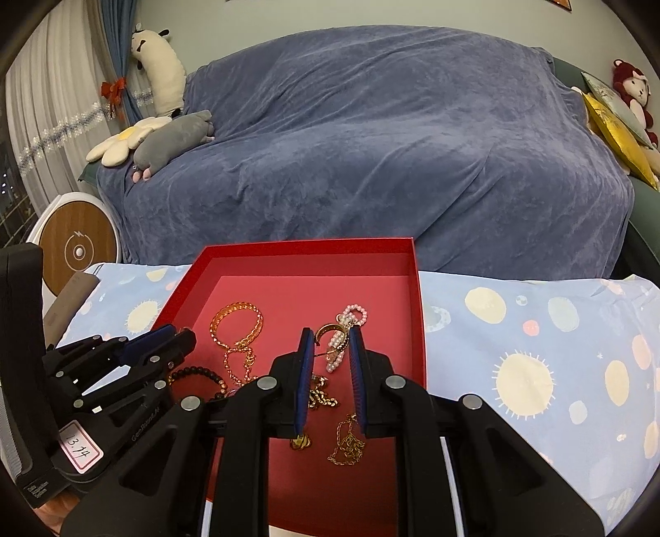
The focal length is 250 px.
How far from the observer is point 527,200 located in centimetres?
52.1

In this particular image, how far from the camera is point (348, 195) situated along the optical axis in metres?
0.651

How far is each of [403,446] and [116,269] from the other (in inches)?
22.19

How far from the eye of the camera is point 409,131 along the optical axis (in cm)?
65.9

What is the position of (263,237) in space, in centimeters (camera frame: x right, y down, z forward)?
(-21.1, -9.6, 78.2)

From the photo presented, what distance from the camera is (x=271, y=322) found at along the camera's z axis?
0.249m

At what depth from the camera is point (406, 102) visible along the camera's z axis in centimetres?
77.7

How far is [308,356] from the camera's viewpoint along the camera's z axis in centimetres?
9.8

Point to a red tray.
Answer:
(416, 305)

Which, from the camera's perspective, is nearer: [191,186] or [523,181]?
[523,181]

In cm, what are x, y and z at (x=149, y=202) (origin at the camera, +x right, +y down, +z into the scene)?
(-73.4, -26.6, 81.1)

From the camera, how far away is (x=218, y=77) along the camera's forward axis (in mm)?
1015

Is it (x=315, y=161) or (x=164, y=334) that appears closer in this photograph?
(x=164, y=334)

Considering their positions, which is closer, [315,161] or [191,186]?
[315,161]

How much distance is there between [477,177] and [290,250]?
0.555 m

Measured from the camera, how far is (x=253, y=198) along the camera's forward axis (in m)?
0.719

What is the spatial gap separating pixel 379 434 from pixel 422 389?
0.78 inches

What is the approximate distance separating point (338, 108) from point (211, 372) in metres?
0.969
